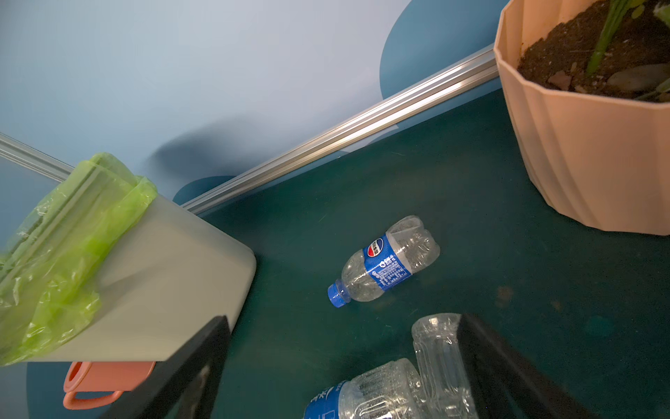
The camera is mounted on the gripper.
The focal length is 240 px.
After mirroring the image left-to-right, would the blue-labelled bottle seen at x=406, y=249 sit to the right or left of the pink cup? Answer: left
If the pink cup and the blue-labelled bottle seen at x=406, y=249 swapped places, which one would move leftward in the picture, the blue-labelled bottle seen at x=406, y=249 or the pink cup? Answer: the blue-labelled bottle
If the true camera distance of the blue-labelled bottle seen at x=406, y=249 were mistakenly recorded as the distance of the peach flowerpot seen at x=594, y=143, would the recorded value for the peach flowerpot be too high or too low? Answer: too high
